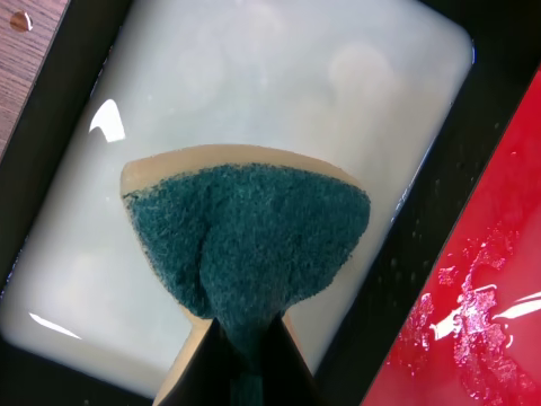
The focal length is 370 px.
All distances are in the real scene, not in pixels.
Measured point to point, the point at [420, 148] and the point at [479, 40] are 6.2 cm apart.
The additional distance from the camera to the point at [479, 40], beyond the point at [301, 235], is 10.9 cm.
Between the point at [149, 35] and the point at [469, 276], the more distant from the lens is the point at [469, 276].
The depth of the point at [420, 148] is 20.3 cm.
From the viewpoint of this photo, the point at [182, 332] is 19.5 cm away.
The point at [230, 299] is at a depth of 8.0 cm.
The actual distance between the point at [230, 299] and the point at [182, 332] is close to 13.1 cm.
